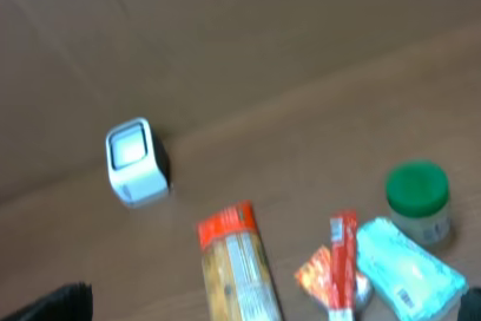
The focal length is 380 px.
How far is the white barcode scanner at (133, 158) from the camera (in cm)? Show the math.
True size ~ 15.0 cm
Opposite edges: (120, 126), (151, 200)
Apparent size = sqrt((151 - 120)**2 + (200 - 126)**2) = 80 px
Depth = focal length * true size / apparent size = 380 * 15.0 / 80 = 71.2 cm
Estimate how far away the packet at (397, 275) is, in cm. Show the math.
True size ~ 6.8 cm
Opposite edges: (378, 293), (424, 250)
Apparent size = sqrt((424 - 378)**2 + (293 - 250)**2) = 63 px
Depth = focal length * true size / apparent size = 380 * 6.8 / 63 = 41.0 cm
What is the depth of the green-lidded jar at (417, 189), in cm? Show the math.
True size ~ 9.2 cm
Opposite edges: (415, 160), (421, 243)
Apparent size = sqrt((421 - 415)**2 + (243 - 160)**2) = 83 px
Depth = focal length * true size / apparent size = 380 * 9.2 / 83 = 42.1 cm
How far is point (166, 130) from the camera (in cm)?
79.7
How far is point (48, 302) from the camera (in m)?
0.079
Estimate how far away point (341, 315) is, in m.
0.391
